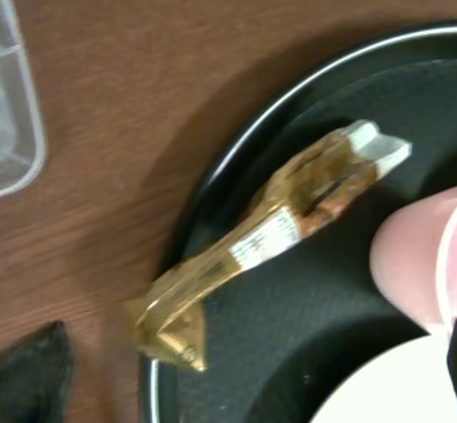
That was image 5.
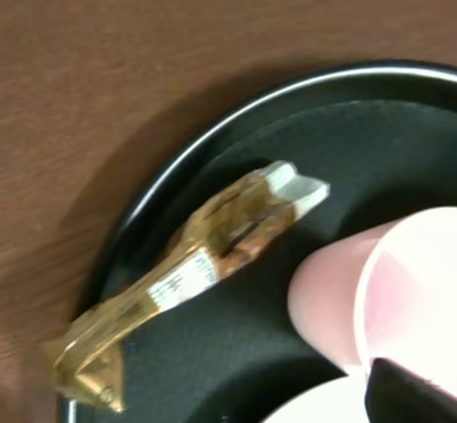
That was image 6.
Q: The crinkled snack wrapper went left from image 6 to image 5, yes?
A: no
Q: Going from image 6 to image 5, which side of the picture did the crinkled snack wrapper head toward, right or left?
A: right
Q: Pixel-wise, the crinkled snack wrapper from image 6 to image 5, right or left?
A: right
